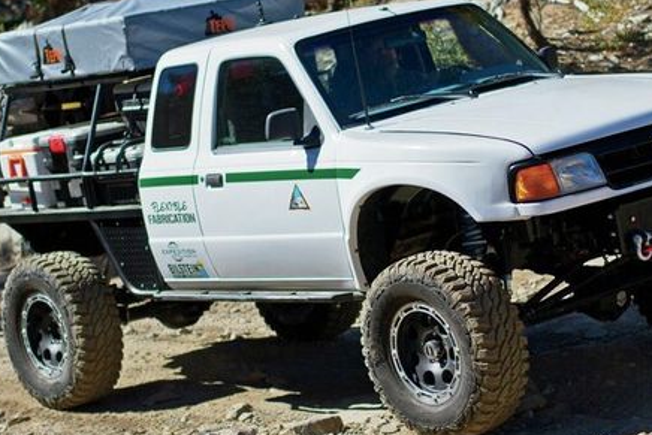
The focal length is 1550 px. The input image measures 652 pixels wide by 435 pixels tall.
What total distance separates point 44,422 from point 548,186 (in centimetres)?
388

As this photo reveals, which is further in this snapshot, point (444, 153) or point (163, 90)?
point (163, 90)

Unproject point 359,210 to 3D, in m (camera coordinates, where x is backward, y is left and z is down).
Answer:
(-7.43, -0.16, -0.04)

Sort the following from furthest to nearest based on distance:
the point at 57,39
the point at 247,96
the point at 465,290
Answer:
the point at 57,39, the point at 247,96, the point at 465,290

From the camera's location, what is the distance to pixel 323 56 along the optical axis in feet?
25.7

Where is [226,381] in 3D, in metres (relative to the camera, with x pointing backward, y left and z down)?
(-9.55, 0.61, 1.01)

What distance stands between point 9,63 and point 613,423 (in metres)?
4.82

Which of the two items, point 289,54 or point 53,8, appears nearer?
point 289,54

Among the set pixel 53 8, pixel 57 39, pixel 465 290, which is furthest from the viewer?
pixel 53 8

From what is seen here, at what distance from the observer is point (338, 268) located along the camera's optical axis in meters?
7.67

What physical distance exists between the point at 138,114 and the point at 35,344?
162 centimetres

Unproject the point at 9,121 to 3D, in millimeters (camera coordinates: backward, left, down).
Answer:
(-10154, 2063, -626)

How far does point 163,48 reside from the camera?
30.0 feet

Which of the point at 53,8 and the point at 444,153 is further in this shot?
the point at 53,8

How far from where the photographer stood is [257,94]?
8.00m

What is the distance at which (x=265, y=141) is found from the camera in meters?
7.89

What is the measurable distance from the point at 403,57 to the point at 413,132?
0.89 meters

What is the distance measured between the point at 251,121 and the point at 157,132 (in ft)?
2.53

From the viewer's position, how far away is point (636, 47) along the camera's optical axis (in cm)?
1618

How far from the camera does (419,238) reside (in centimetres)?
772

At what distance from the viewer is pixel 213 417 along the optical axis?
8621 millimetres

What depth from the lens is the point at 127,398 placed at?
31.1 ft

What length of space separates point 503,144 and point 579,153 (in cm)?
34
